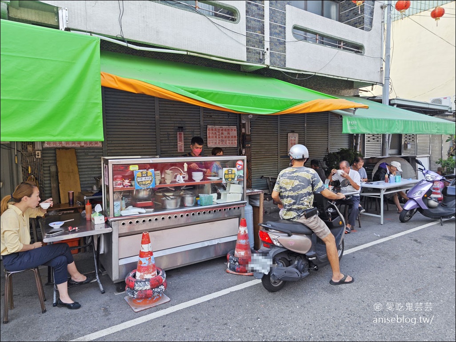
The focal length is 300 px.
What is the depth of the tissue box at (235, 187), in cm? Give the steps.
Endpoints: (226, 187), (242, 189)
Actual size ≈ 27.8 cm
Apparent size = √((242 − 226)² + (189 − 187)²) = 16 px
Distance = focal length × actual size / apparent size = 300 × 27.8 / 16 = 521.2 cm
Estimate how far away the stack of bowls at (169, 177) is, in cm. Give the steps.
Endpoints: (168, 169), (168, 184)
Actual size ≈ 21.2 cm
Apparent size = 184 − 169 = 15 px
Distance = focal length × actual size / apparent size = 300 × 21.2 / 15 = 424.0 cm
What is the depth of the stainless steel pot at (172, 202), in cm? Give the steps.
Endpoints: (161, 202), (180, 202)
Actual size ≈ 28.2 cm
Apparent size = 180 − 161 = 19 px
Distance = focal length × actual size / apparent size = 300 × 28.2 / 19 = 445.3 cm
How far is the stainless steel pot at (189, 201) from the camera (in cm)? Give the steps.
Endpoints: (182, 200), (196, 200)
Actual size ≈ 21.1 cm
Apparent size = 196 − 182 = 14 px
Distance = focal length × actual size / apparent size = 300 × 21.1 / 14 = 452.1 cm
